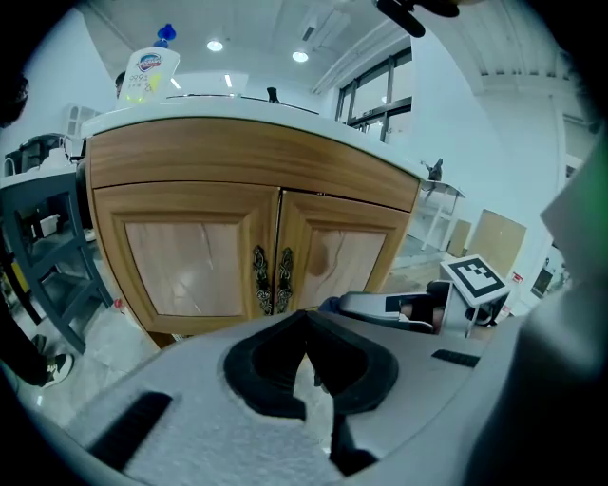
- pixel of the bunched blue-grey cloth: No bunched blue-grey cloth in view
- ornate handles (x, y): 261,279
